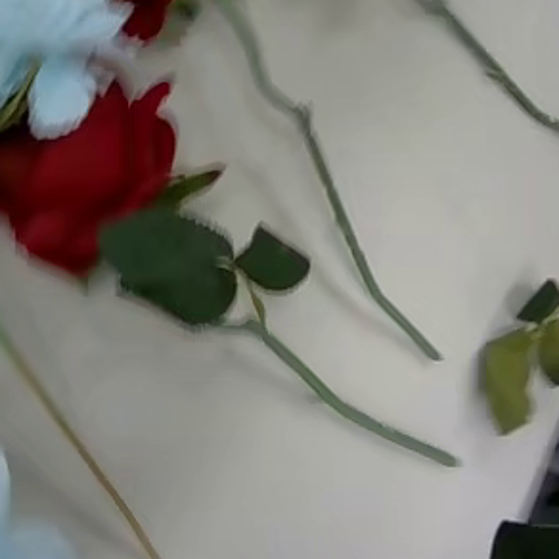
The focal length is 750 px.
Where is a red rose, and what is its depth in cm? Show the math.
Pixel: (58, 201)
Endpoints: (9, 221), (175, 138)
Apparent span = sqrt((175 - 9)**2 + (221 - 138)**2) = 186 px
Real span ~ 7.1 cm
Distance from the camera = focal length * real span / apparent span = 750 * 7.1 / 186 = 28.6 cm
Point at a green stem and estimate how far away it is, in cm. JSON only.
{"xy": [301, 117], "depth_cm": 39.4}
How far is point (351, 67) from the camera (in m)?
0.420
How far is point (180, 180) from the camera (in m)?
0.288
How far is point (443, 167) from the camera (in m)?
0.447
